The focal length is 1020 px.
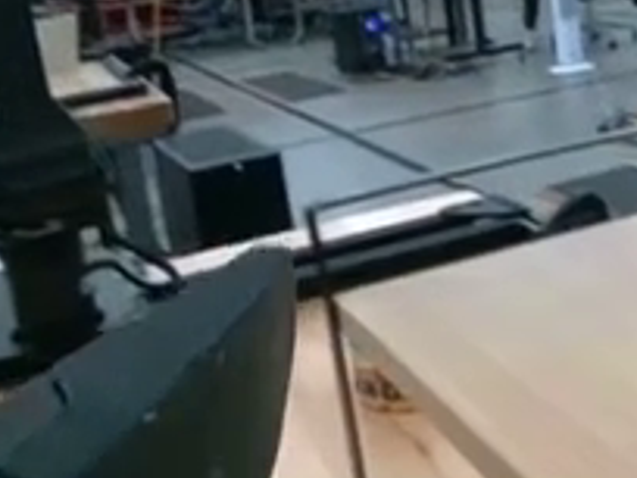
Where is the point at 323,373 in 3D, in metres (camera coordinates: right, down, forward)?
(0.006, 0.085, 0.664)

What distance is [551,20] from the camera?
19.970ft

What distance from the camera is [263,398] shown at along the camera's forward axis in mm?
101

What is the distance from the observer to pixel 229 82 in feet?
18.98

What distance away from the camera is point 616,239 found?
368 millimetres

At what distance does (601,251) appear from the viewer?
1.183ft

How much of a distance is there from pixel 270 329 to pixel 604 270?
0.26 metres

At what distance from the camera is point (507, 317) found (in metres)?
0.32

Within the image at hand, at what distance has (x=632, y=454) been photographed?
22.9cm

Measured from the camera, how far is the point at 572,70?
5621 millimetres

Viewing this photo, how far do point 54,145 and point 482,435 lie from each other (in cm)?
54.8

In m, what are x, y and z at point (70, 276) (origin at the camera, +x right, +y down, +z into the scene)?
(-0.179, 0.025, 0.776)

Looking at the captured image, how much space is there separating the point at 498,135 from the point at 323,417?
4144 mm

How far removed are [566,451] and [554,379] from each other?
1.48 inches

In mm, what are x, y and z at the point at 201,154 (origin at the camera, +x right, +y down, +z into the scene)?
(-308, -235, 2795)

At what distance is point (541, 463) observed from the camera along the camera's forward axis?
23.4 cm
